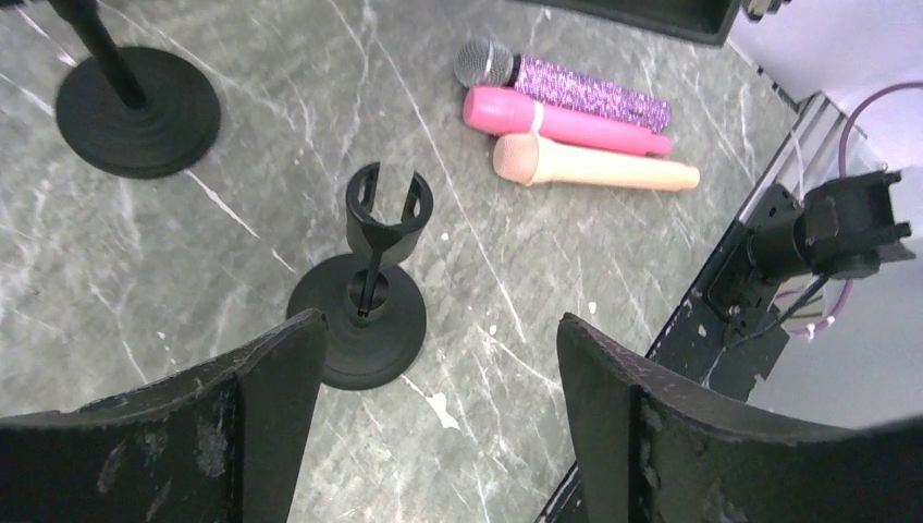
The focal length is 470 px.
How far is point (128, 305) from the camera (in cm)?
34.6
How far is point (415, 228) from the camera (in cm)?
21.7
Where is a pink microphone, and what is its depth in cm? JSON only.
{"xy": [501, 111], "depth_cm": 43.6}
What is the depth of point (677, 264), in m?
0.50
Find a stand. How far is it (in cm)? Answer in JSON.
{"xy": [136, 106], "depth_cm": 35.7}
